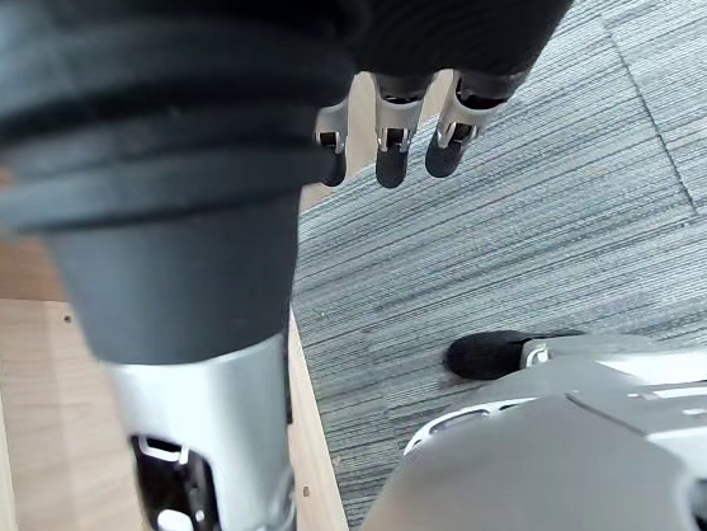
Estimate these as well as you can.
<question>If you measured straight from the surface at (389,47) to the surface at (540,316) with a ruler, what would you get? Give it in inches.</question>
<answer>Close to 21.3 in.</answer>
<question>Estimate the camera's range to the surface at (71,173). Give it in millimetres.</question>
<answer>The depth is 47 mm.</answer>
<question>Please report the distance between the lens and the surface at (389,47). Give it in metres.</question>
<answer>That's 0.077 m.</answer>
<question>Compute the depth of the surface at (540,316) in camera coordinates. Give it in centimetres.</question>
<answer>Looks like 54.2 cm.</answer>
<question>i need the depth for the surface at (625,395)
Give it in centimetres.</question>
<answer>Somewhere near 12.3 cm.</answer>
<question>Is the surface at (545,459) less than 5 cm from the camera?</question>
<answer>No</answer>
